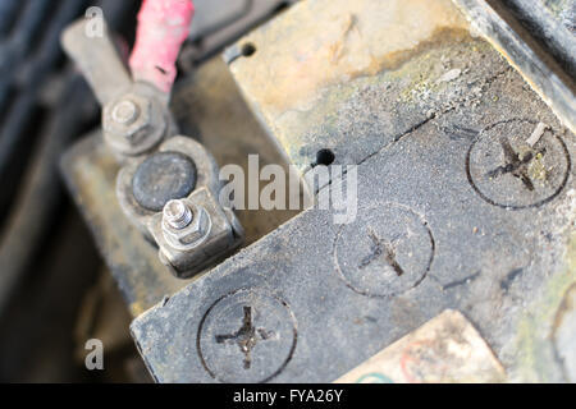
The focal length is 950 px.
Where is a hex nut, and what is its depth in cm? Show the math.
Location: (135, 124)
Edge pixels: (104, 129), (164, 118)
Size in the image = √((164 - 104)² + (129 - 118)²) = 61 px
Real size ≈ 1.7 cm
Distance = focal length × real size / size in the image = 950 × 1.7 / 61 = 26.5 cm
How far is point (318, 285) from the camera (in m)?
0.238
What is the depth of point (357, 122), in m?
0.253
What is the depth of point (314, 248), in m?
0.242
